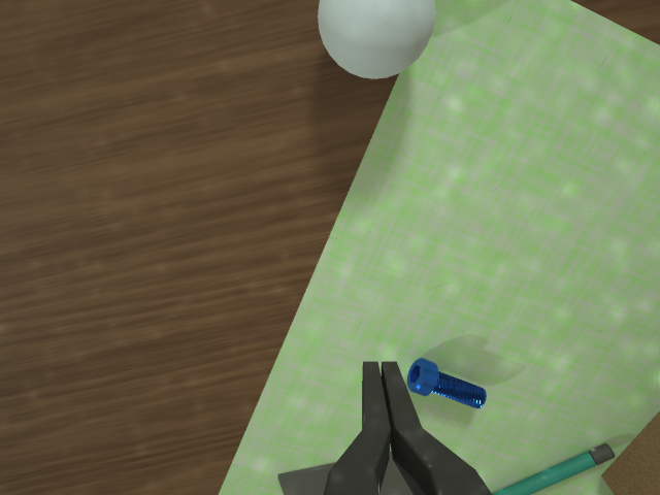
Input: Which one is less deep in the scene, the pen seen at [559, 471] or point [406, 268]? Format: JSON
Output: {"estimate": "point [406, 268]"}
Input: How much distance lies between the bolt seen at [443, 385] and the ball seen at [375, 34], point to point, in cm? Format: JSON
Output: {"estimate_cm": 17.9}
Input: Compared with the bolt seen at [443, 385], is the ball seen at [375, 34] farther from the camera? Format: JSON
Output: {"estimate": false}
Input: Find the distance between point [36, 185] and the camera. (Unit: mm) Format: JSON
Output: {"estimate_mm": 224}
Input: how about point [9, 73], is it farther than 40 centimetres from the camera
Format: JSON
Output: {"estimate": false}
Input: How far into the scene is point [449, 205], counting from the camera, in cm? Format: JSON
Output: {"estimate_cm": 23.8}
